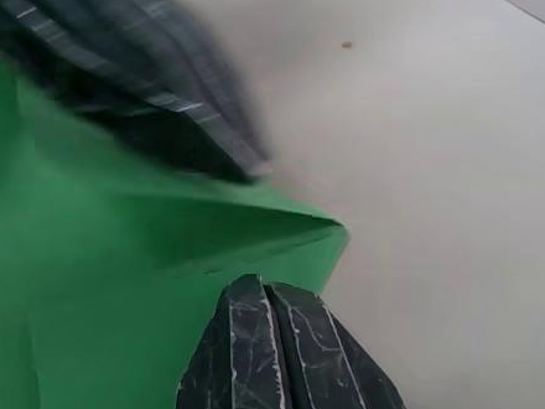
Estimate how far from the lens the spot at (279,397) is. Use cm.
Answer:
Around 6.0 cm.
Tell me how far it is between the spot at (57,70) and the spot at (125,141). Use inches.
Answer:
Around 0.7 in.
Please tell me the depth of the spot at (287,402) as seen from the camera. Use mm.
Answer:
Around 60 mm.
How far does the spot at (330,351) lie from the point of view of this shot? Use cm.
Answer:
Around 6.8 cm.
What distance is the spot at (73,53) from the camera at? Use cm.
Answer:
Around 8.8 cm.
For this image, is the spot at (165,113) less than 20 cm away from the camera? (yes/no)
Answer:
Yes.
